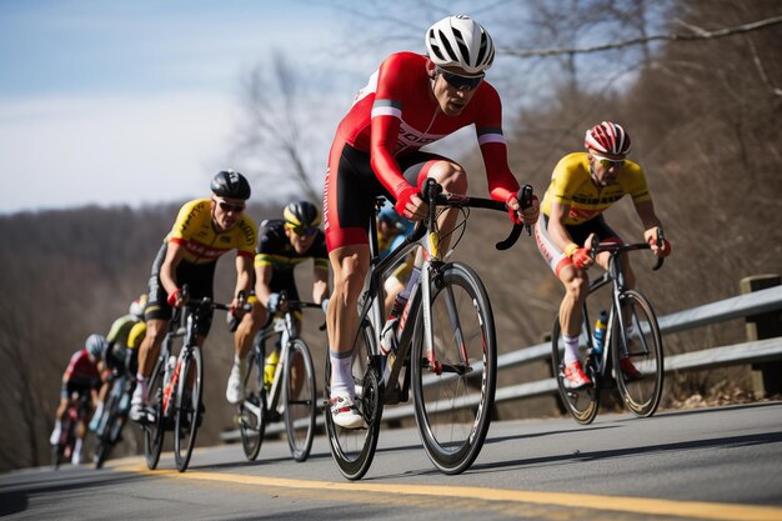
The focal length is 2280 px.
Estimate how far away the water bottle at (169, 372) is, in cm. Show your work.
Opposite edges: (173, 355), (165, 385)
Physical span ~ 29.6 cm
Apparent span = sqrt((173 - 165)**2 + (385 - 355)**2) = 31 px
Distance from the camera = focal length * physical span / apparent span = 2280 * 29.6 / 31 = 2177.0 cm
